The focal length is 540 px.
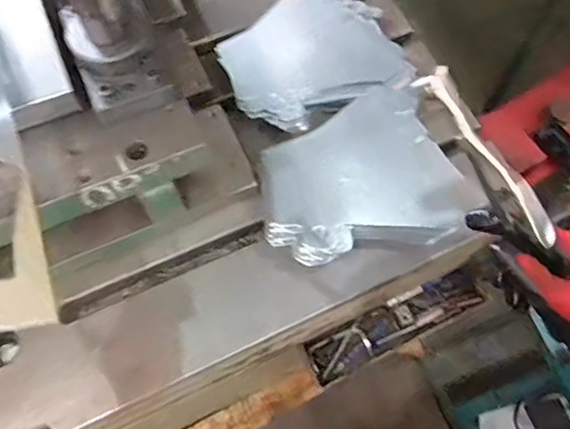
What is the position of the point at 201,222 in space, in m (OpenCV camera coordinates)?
(-0.097, 0.008, 0.636)

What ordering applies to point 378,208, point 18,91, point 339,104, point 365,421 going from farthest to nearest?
point 365,421, point 339,104, point 378,208, point 18,91

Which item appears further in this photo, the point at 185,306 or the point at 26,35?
the point at 185,306

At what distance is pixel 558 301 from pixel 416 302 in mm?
479

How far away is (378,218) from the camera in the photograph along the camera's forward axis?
1.950 feet

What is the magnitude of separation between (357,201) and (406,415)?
97.2 cm

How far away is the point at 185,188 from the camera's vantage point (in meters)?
0.629

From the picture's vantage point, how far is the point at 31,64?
49.2 centimetres

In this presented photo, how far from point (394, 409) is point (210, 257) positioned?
909 millimetres

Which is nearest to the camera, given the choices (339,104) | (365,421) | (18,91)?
(18,91)

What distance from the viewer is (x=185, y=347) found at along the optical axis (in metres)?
0.606

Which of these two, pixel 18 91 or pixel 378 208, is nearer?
pixel 18 91

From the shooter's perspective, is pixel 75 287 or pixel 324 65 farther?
pixel 324 65

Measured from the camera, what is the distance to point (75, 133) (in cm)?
51.5

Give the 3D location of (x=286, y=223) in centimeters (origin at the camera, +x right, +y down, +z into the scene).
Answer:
(0.2, 1.0, 58.1)

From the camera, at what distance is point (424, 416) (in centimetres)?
139.1

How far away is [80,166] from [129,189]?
0.155 ft

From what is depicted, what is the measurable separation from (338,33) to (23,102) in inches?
17.77

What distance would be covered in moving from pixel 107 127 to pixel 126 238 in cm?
14.5

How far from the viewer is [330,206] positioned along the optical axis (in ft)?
1.926

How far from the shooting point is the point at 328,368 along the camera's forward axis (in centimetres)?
82.9

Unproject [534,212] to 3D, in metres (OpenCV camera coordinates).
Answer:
(0.183, -0.001, 0.383)

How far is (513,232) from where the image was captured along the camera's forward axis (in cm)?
42.6
